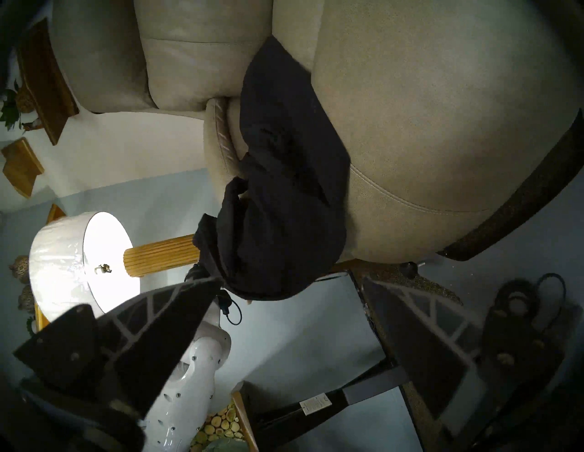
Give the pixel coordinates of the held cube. I don't see any held cube in this image.
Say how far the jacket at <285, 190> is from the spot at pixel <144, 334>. Close to 24.7 cm.
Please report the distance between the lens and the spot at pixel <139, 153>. Roughly 133.8 cm from the viewpoint.
